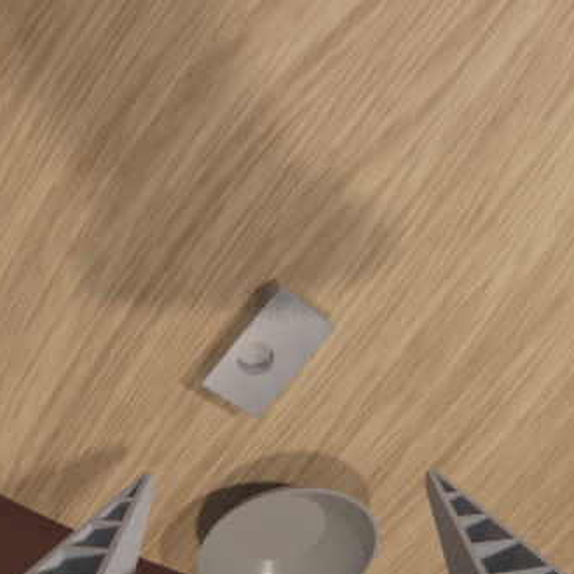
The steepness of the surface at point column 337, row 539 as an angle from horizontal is 41 deg.
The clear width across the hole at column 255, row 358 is 1.9 centimetres.
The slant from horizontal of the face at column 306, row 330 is 0 deg.
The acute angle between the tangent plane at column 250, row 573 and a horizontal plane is 42 deg.
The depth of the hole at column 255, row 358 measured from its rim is 1.0 centimetres.
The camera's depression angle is 68 deg.
